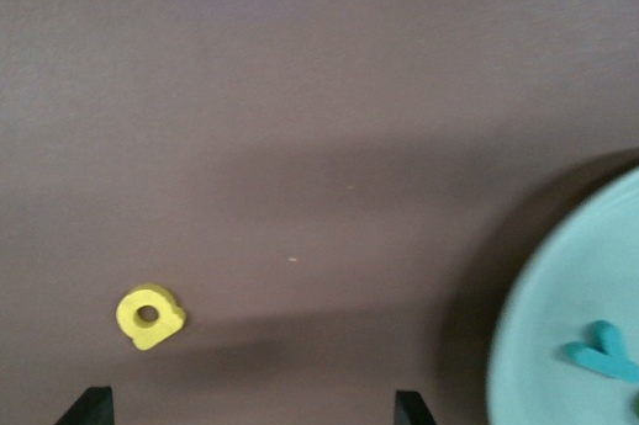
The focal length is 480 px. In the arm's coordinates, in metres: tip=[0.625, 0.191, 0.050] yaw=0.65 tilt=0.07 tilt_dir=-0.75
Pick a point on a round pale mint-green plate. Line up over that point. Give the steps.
Round pale mint-green plate: at (564, 419)
Going straight down, the gripper lands at: (262, 336)
Error right in the picture ≈ 0.142 m
Error up in the picture ≈ -0.043 m
Picture right, in the arm's axes = (cos(yaw), sin(yaw)) = (cos(0.65), sin(0.65)) = (0.796, 0.605)
Picture up, in the arm's axes = (-sin(yaw), cos(yaw)) = (-0.605, 0.796)
Move = error right * picture right + error up * picture up = 0.142 * (0.796, 0.605) + (-0.043) * (-0.605, 0.796) = (0.139, 0.052) m
Target = tip + move = (0.625, 0.191) + (0.139, 0.052) = (0.764, 0.243) m
Length of the move = sqrt(0.139^2 + 0.052^2) = 0.148 m
Already lined up (within 0.02 m)? 0.148 >= 0.02, so no
